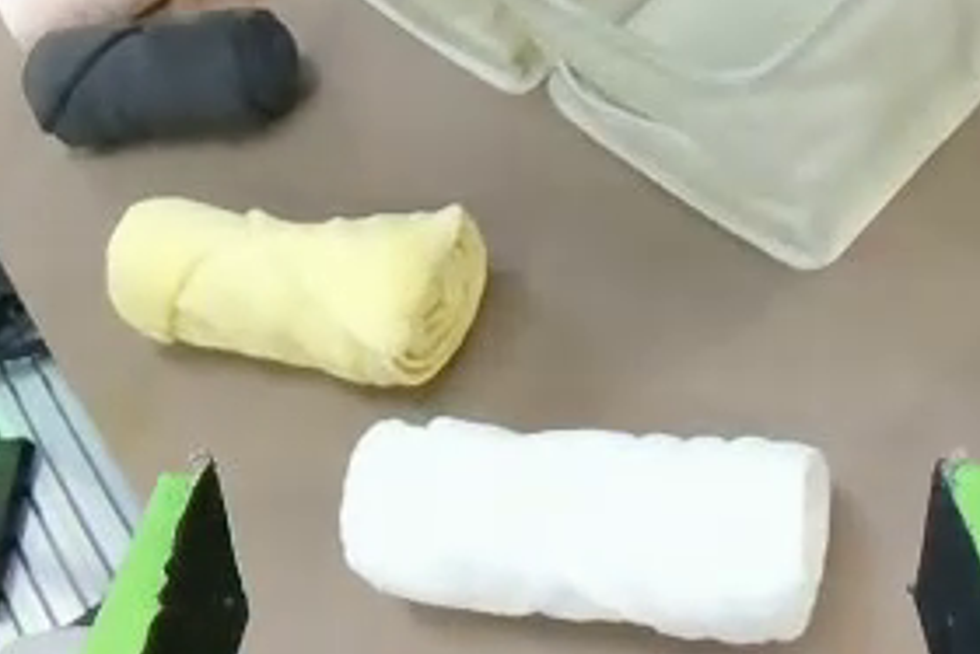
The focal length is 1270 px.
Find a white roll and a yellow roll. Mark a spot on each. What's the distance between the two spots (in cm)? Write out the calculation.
White roll: pixel (694, 540), depth ≈ 47.2 cm
Yellow roll: pixel (365, 299), depth ≈ 60.8 cm
Offset across the image ≈ 16.5 cm
Depth offset = 60.8 - 47.2 = 13.6 cm
Straight-line distance = sqrt(offset across the image^2 + depth offset^2) = sqrt(16.5^2 + 13.6^2) = 21.4 cm
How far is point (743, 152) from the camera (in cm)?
55.5
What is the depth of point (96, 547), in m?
0.857
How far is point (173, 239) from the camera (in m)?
0.681
